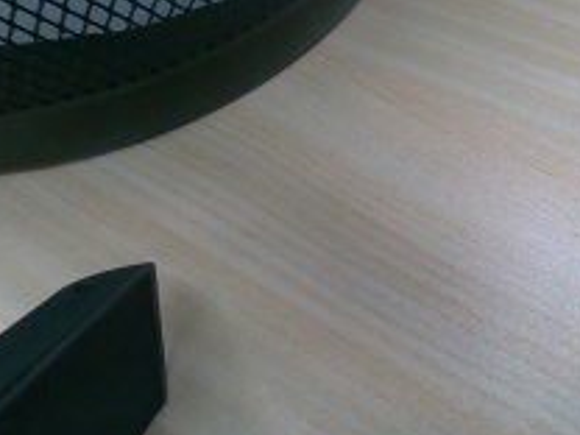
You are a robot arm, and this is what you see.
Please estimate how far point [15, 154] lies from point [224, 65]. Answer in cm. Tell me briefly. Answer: Straight-line distance, point [15, 154] to point [224, 65]: 5.7 cm.
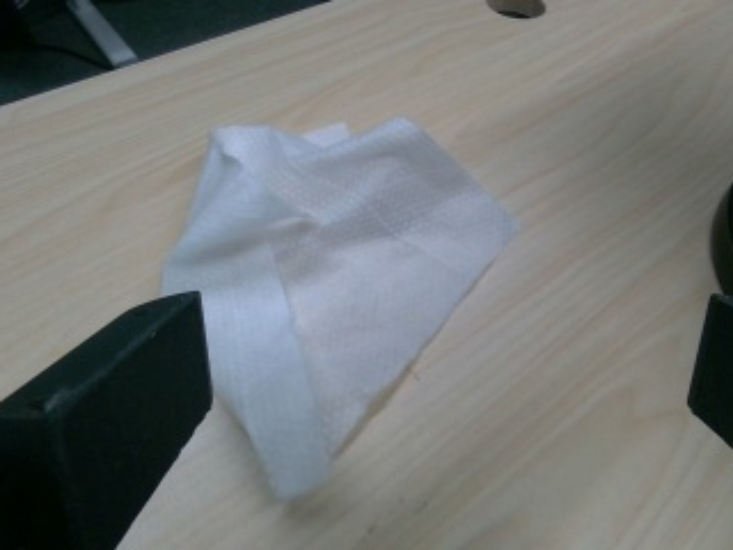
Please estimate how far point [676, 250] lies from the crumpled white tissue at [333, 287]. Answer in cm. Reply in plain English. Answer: Straight-line distance, point [676, 250] to the crumpled white tissue at [333, 287]: 17.8 cm.
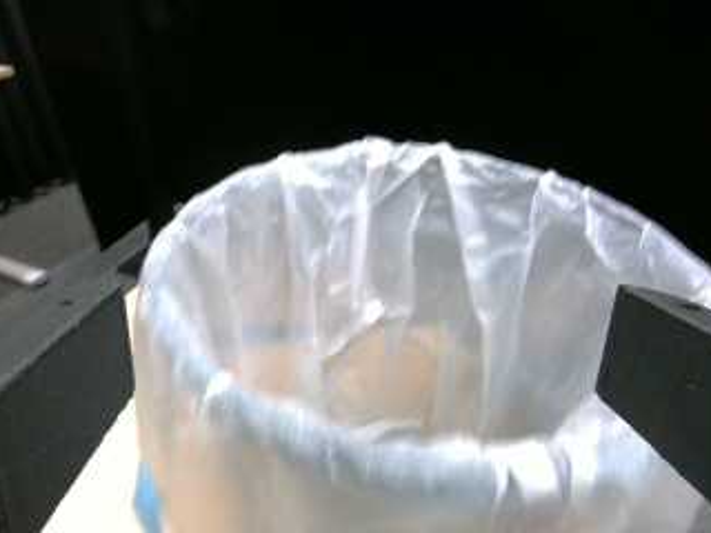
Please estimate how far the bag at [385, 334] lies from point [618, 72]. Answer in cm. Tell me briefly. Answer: Straight-line distance, the bag at [385, 334] to point [618, 72]: 95.3 cm.
